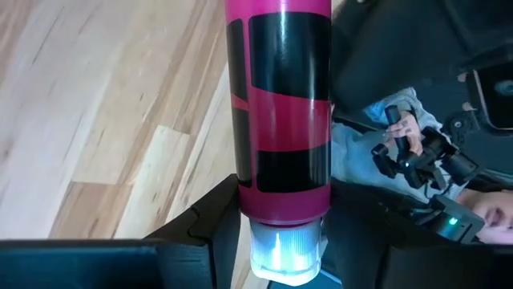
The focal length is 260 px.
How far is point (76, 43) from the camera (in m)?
0.137
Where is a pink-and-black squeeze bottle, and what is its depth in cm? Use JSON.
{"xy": [278, 29], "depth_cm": 6.9}
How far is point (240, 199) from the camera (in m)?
0.089
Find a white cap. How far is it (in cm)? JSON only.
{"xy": [285, 250], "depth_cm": 8.3}
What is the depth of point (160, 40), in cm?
17.6
